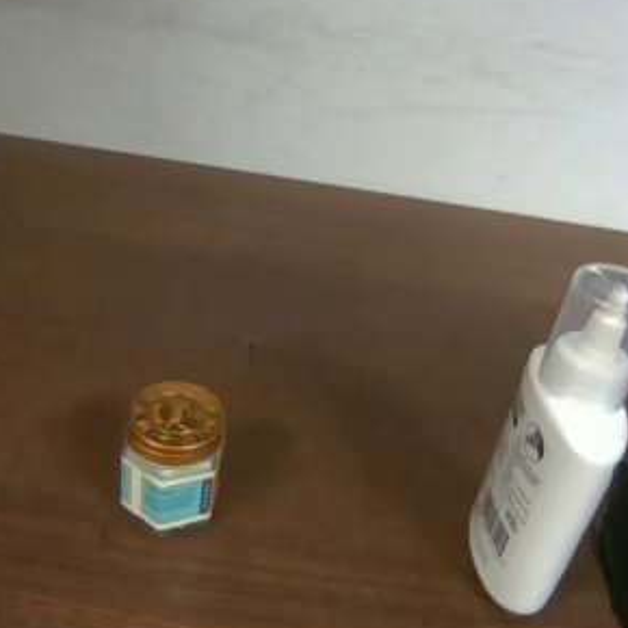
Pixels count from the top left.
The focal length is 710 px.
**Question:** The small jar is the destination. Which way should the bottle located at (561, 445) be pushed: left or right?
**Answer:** Left.

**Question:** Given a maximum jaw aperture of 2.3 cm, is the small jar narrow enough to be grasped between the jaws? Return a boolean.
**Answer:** False

